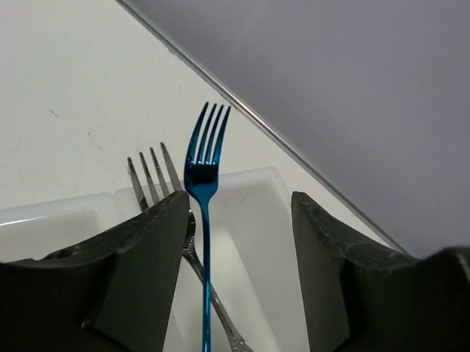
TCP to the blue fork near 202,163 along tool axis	4 centimeters
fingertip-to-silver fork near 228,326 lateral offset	1 centimeter left
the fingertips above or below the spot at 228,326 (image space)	above
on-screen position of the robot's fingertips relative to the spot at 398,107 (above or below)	below
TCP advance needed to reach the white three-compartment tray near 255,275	1 centimeter
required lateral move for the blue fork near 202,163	left
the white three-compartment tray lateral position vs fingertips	1 centimeter right
